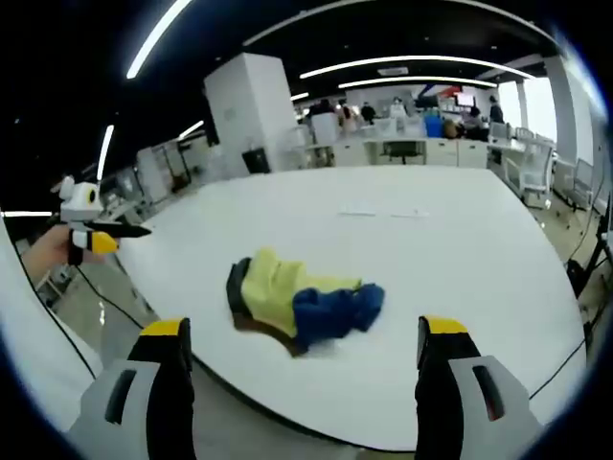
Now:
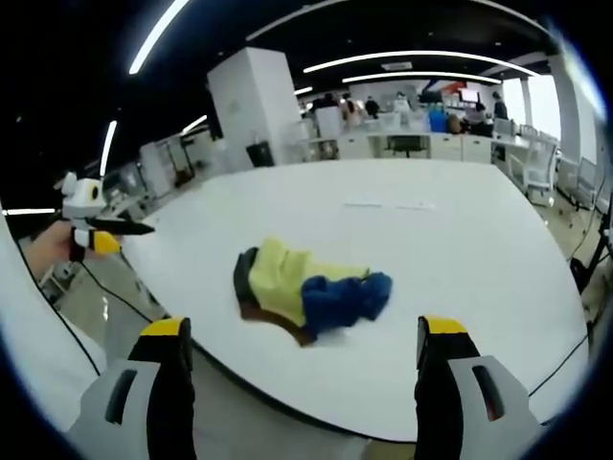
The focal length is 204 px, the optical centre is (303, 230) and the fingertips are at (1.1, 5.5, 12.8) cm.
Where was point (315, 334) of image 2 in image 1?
[306, 345]
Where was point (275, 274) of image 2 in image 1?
[267, 286]
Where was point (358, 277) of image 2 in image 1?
[350, 289]
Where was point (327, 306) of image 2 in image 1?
[318, 318]
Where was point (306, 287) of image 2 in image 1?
[298, 299]
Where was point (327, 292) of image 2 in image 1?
[318, 305]
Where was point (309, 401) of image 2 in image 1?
[303, 409]
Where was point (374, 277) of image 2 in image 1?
[365, 289]
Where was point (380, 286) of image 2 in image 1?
[372, 298]
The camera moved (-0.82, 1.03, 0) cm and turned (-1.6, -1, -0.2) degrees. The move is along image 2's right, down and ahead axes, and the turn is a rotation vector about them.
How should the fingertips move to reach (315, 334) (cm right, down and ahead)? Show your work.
In image 1: (306, 345)
Lens distortion: too large to triangulate
Estimated depth ≈ 28.0 cm
Right of the camera ≈ 1.9 cm
Down from the camera ≈ 15.7 cm
Offset = (right, down, depth) − fingertips = (1.9, 15.7, 28.0) − (1.1, 5.5, 12.8) = (0.8, 10.2, 15.2) cm
Is that point where the fingertips would close? no
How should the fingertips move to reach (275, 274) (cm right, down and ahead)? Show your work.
In image 1: (267, 286)
Lens distortion: small
With the camera's turn undone = (267, 286) rotated by (1.6, 1, 0.2) degrees = (271, 280)
Shift in y = 280 − 274 = 6 px, too small to triangulate
Estimated depth ≈ 35.3 cm
Right of the camera ≈ -4.9 cm
Down from the camera ≈ 7.8 cm
Offset = (right, down, depth) − fingertips = (-4.9, 7.8, 35.3) − (1.1, 5.5, 12.8) = (-6.0, 2.3, 22.5) cm
Is that point where the fingertips would close? no
